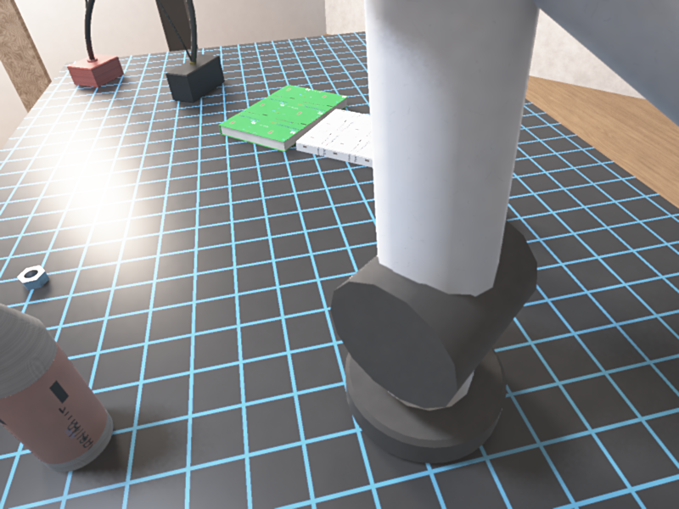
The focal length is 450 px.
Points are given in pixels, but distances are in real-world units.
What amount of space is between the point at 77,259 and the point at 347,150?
423mm

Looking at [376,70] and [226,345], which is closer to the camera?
[376,70]

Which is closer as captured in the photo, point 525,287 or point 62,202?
point 525,287

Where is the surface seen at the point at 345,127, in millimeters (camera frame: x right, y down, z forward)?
(10, -226, 796)

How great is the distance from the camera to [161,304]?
20.03 inches

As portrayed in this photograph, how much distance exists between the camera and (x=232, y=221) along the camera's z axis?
2.043 ft

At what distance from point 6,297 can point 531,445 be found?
58.5cm

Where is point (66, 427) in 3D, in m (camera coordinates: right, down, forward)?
(-0.208, 0.132, 0.341)

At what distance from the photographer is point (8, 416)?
310 millimetres

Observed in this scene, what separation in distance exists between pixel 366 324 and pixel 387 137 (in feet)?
0.435

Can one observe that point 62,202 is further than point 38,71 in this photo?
No

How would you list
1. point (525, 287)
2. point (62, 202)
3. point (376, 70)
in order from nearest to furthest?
point (376, 70), point (525, 287), point (62, 202)

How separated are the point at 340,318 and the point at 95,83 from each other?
39.56 inches

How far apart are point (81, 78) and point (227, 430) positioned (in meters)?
0.992

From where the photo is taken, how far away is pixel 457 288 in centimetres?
27.3

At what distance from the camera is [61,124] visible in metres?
0.892

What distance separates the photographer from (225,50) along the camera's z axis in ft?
3.990

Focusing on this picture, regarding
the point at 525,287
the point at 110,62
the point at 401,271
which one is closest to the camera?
the point at 401,271

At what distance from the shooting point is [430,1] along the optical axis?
179mm

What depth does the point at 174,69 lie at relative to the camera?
934 millimetres

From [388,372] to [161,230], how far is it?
16.63 inches

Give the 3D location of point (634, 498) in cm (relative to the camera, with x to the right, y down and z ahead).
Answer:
(22.3, 18.5, 33.8)

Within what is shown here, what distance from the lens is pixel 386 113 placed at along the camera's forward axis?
222mm
